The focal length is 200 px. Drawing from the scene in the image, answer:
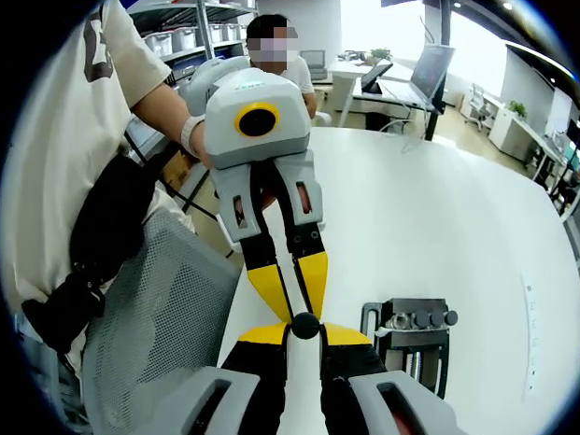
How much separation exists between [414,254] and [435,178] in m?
0.238

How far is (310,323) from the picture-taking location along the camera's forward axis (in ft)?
0.347

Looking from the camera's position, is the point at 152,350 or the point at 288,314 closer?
the point at 288,314

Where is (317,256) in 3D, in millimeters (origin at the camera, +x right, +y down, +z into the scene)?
(18, 25, 127)

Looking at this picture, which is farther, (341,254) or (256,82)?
(341,254)

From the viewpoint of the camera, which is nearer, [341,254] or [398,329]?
[398,329]

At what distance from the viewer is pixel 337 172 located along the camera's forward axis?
1.350 ft

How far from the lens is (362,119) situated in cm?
215.5

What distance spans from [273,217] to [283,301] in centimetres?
23.5

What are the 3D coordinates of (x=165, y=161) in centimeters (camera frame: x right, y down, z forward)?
(-97.3, -45.4, 128.5)

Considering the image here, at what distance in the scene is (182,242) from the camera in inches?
9.20

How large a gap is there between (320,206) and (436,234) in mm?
278

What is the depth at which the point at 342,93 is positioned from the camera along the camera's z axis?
6.806 feet

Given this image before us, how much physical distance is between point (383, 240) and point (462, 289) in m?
0.167

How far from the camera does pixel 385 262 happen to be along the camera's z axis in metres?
0.266

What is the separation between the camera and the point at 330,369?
6.0cm

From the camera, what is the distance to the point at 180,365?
198 mm
